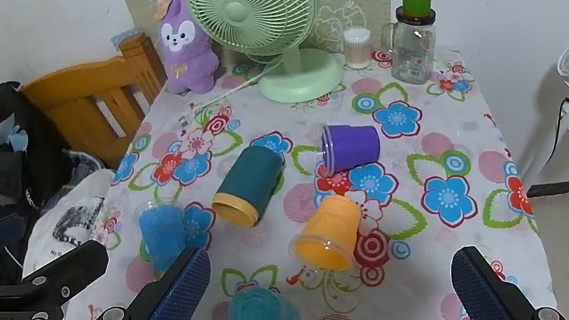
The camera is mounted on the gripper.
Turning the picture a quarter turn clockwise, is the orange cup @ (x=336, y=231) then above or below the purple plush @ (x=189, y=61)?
below
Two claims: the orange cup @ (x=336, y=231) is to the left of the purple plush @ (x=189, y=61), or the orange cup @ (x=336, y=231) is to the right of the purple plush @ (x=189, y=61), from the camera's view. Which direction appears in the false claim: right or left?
left
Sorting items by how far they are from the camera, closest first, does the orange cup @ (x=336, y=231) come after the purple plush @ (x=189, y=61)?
no
